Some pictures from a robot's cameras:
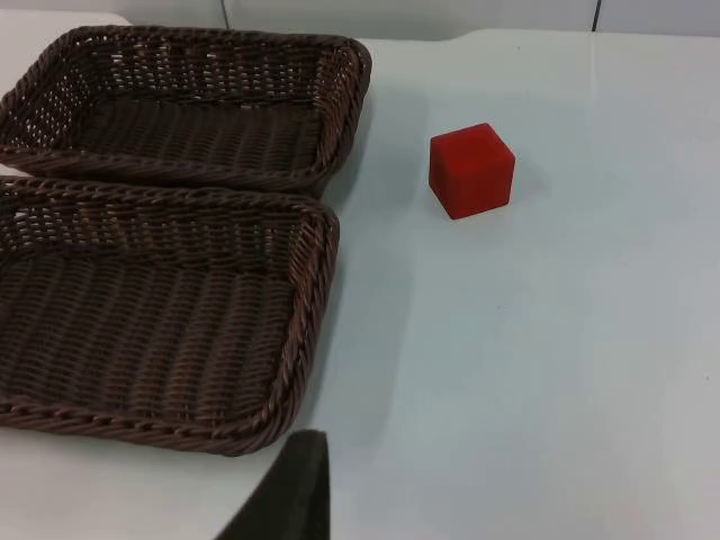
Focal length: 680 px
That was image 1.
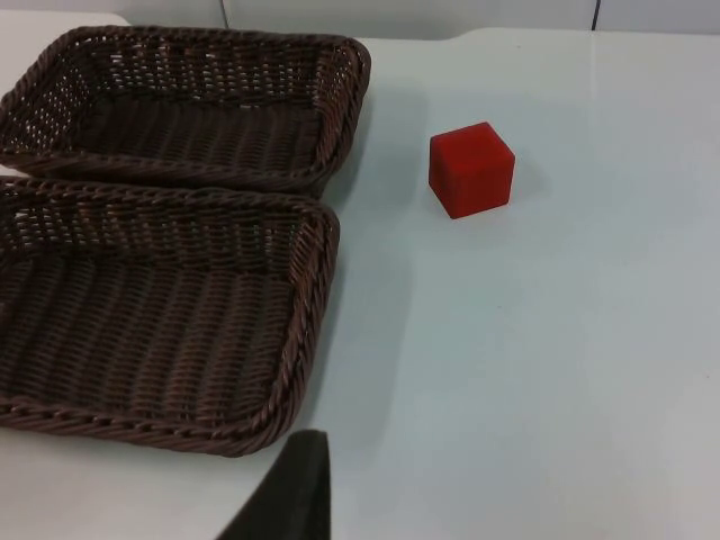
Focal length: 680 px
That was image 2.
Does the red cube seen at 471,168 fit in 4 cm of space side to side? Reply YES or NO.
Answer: NO
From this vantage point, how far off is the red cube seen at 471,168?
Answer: About 51.0 cm
